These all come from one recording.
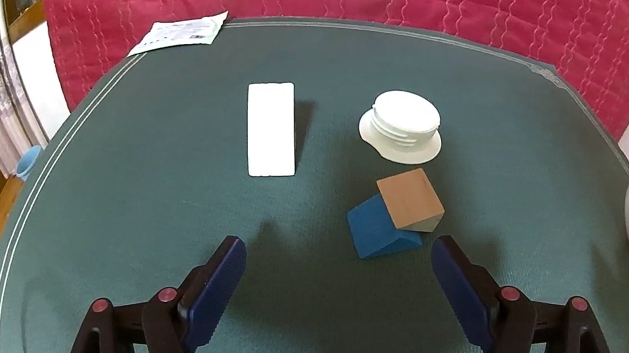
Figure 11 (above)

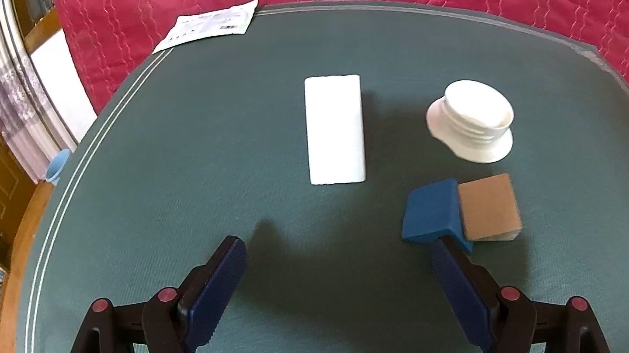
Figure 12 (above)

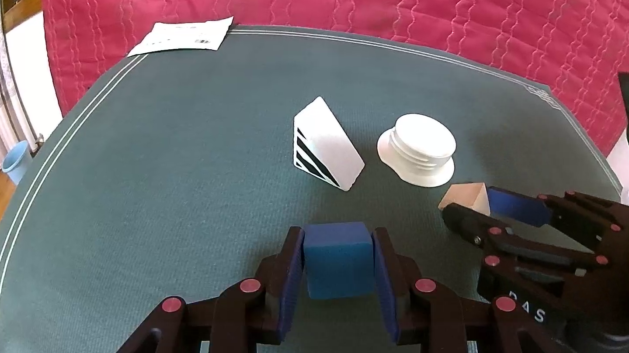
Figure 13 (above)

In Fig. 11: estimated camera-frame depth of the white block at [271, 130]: 162 millimetres.
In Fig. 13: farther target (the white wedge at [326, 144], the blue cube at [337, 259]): The white wedge.
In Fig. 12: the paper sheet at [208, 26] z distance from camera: 305 millimetres.
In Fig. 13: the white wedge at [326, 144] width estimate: 40 millimetres.
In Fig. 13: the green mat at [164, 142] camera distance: 183 millimetres.
